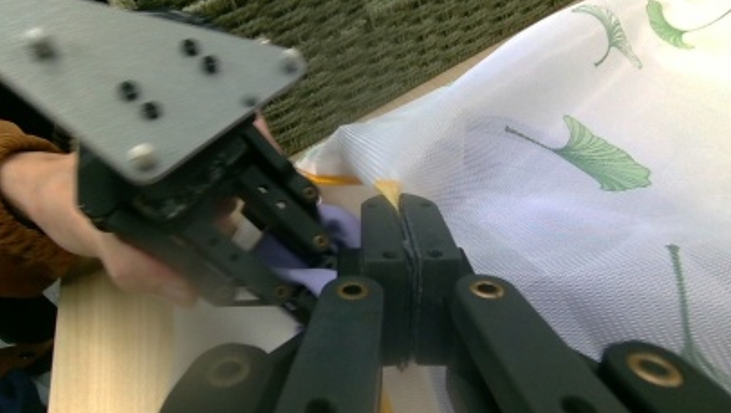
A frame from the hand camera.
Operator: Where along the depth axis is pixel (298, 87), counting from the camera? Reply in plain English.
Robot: Maybe 27.4 cm.
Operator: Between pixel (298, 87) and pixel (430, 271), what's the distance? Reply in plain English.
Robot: Estimated: 22.5 cm.
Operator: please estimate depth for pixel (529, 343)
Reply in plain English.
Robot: It's 5.8 cm away.
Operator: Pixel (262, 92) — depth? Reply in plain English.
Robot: Estimated at 11.2 cm.
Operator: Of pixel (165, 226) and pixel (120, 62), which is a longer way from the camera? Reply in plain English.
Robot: Looks like pixel (165, 226).
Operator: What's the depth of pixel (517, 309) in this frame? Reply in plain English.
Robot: Close to 6.5 cm.
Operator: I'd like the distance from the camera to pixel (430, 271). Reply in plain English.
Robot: Maybe 8.0 cm.
